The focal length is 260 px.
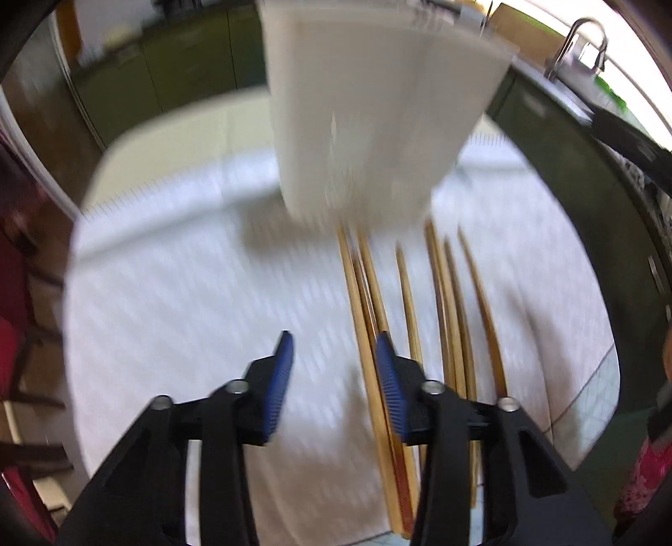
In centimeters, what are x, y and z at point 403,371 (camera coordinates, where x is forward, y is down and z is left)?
(9.0, 3.6, -2.6)

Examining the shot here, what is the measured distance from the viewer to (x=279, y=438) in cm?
14.3

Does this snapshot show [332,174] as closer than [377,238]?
Yes

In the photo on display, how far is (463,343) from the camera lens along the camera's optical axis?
17.6 cm

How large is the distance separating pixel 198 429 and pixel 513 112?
91.5cm

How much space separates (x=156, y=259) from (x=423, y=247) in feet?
0.754

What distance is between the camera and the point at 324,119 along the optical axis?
118 mm

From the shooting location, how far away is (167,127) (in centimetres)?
26.3

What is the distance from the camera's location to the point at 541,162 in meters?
0.532

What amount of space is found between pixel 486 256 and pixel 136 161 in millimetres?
416

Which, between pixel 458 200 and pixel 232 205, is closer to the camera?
pixel 232 205

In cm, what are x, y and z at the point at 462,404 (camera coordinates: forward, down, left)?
(6.8, 4.1, -4.1)

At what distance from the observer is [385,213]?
0.710 ft

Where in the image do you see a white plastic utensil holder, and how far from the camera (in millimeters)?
(378, 109), 117 millimeters

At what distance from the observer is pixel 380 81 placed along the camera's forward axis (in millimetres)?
99

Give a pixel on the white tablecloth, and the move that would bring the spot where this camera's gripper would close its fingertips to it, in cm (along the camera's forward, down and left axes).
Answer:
(189, 294), offset (4.6, -2.0, 11.1)

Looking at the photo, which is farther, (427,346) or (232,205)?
(232,205)

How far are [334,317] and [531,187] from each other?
0.322 meters

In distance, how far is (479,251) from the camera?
211 mm
